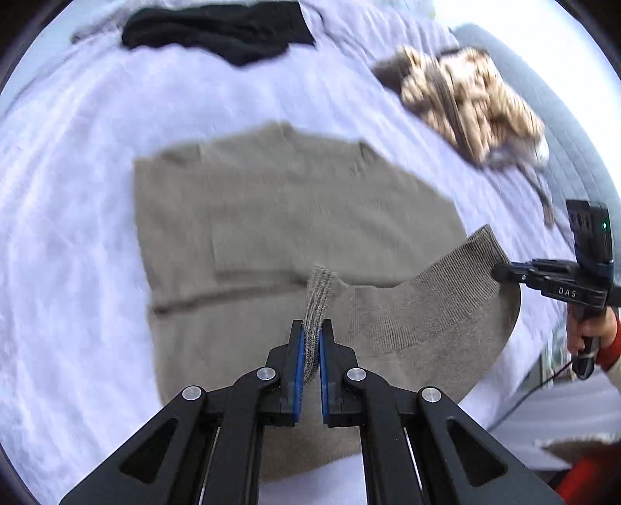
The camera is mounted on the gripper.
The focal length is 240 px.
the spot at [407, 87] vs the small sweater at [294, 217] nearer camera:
small sweater at [294, 217]
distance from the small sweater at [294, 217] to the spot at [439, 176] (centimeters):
34.9
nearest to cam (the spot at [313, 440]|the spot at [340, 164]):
spot at [313, 440]
